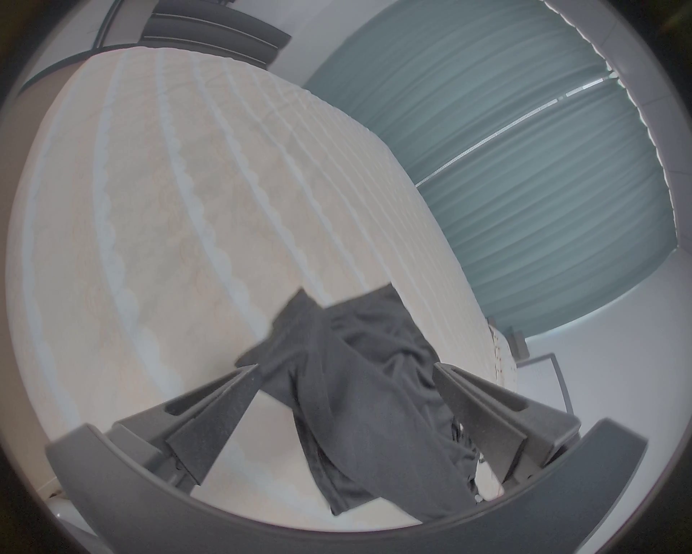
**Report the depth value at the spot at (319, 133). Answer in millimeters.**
About 373 millimeters from the camera.

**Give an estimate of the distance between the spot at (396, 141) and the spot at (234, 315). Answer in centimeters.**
Looks like 172.8 centimeters.

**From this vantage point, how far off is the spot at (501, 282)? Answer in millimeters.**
The depth is 1275 millimeters.

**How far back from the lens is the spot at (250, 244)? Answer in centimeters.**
16.0 centimeters or so.

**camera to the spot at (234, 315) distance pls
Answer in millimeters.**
It's roughly 127 millimeters from the lens.

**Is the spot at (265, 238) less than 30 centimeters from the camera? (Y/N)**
Y

